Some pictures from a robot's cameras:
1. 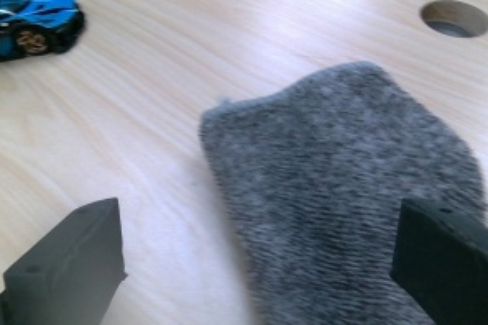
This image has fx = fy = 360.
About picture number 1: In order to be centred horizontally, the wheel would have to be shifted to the right.
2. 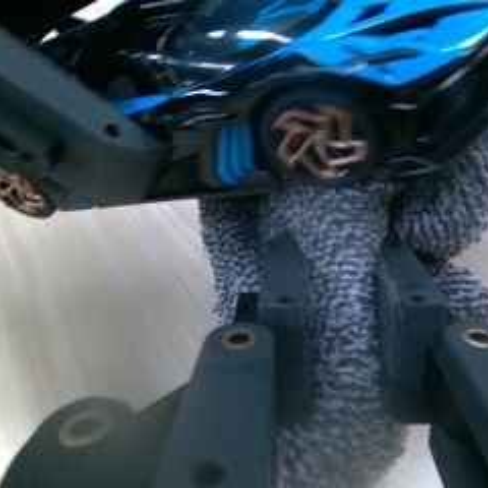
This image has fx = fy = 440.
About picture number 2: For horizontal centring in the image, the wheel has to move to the left.
